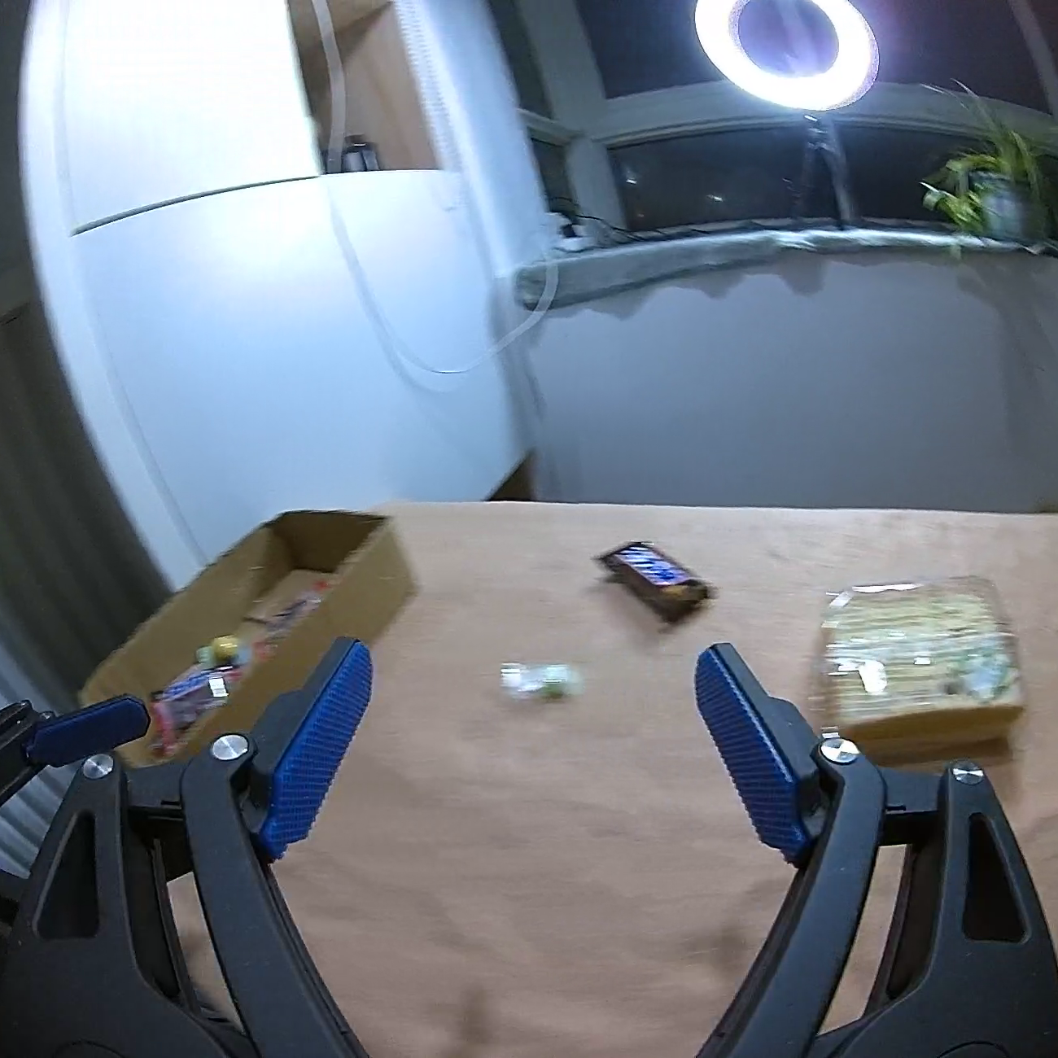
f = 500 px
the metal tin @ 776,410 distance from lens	Not found
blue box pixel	Blue box not visible
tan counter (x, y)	608,896
